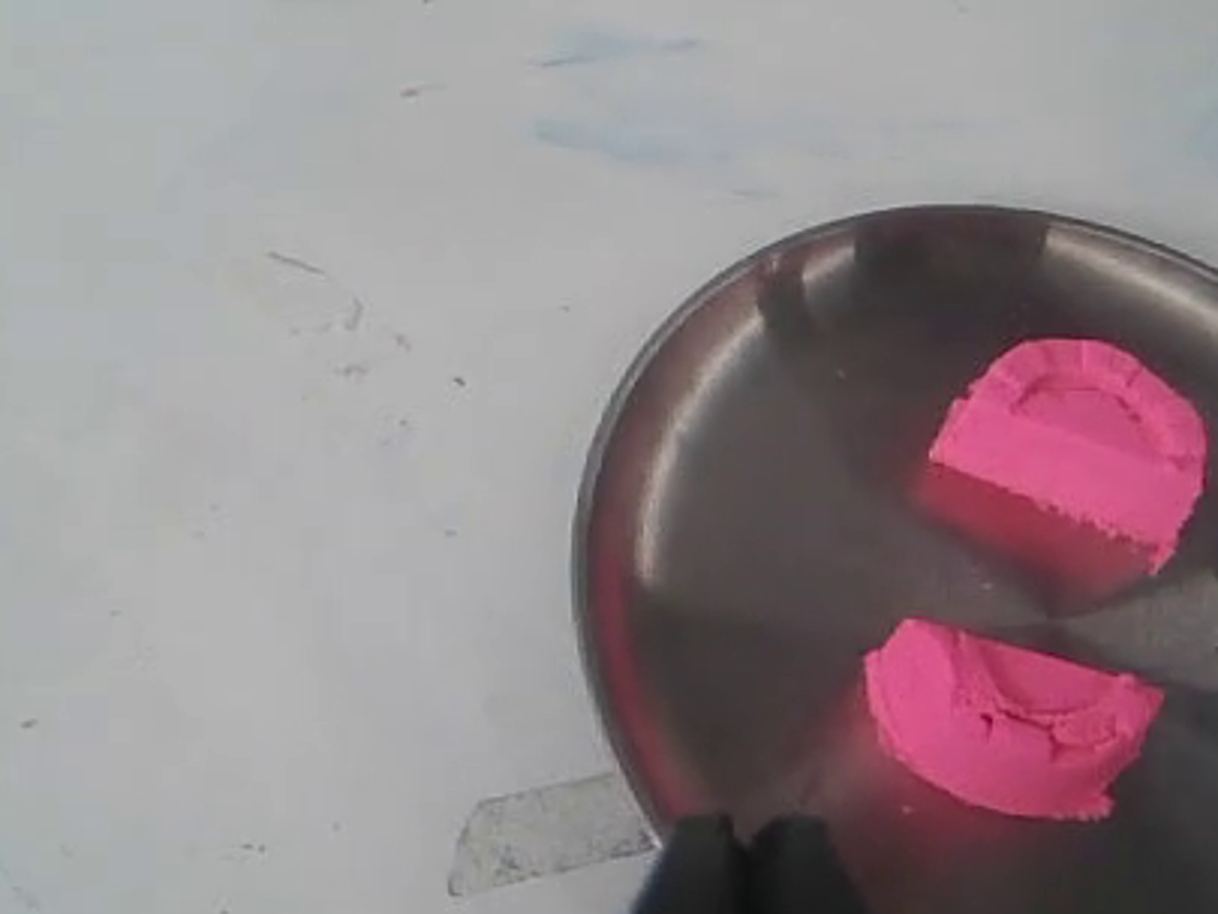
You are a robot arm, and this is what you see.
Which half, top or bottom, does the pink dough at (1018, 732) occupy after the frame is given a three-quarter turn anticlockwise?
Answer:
bottom
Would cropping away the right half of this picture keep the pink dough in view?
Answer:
no
